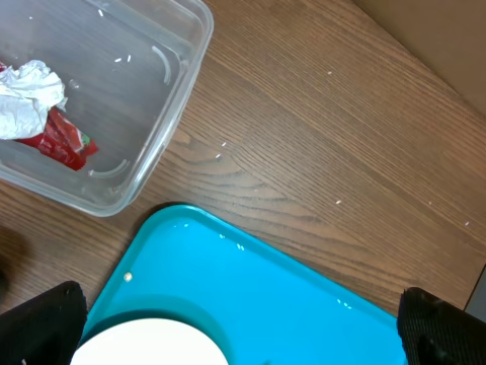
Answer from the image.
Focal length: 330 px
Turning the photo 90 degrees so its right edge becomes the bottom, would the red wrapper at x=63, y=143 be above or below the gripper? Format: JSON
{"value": "above"}
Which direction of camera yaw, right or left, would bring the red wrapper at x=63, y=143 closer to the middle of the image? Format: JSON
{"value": "left"}
